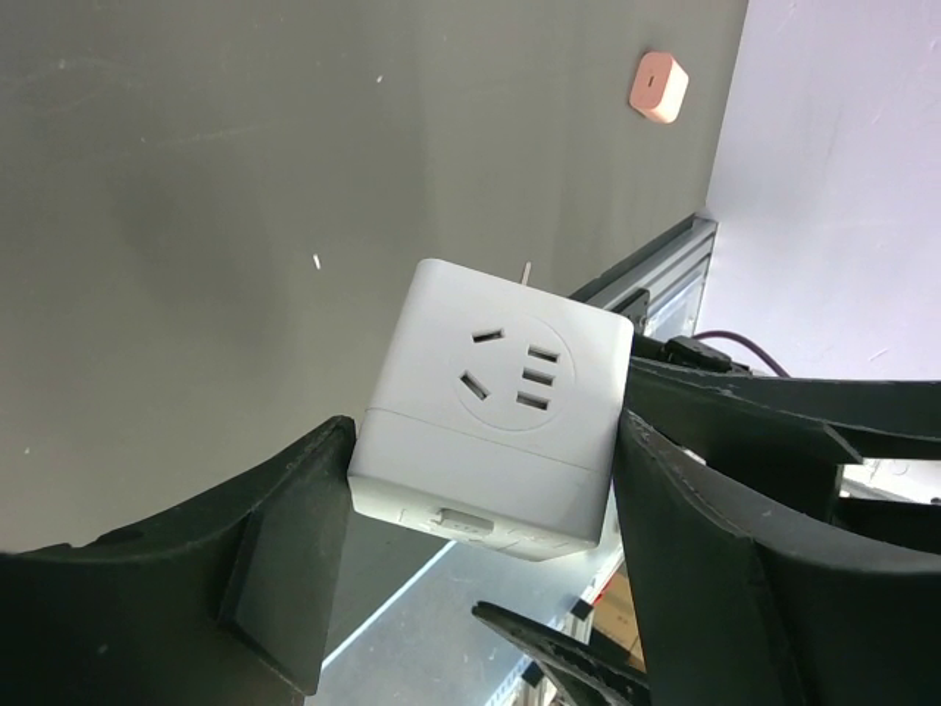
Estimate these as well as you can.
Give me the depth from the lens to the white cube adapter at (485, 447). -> 13 cm
